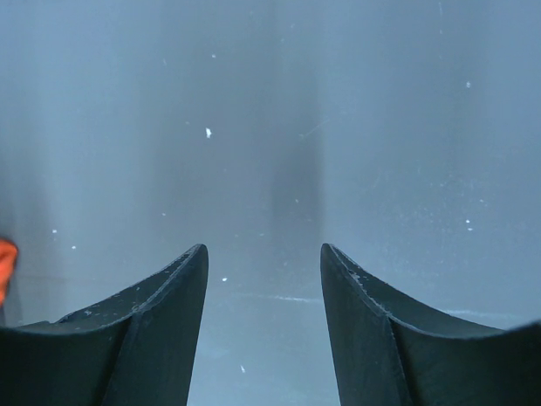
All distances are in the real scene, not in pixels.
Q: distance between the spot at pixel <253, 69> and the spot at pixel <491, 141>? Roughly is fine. My estimate is 0.16 m.
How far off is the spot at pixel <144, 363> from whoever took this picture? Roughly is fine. It's 0.07 m away.
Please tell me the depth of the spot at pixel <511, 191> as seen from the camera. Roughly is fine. I'd say 0.21 m.
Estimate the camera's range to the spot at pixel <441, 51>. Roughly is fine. It's 0.20 m away.
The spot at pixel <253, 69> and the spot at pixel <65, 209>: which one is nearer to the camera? The spot at pixel <253, 69> is nearer the lens.
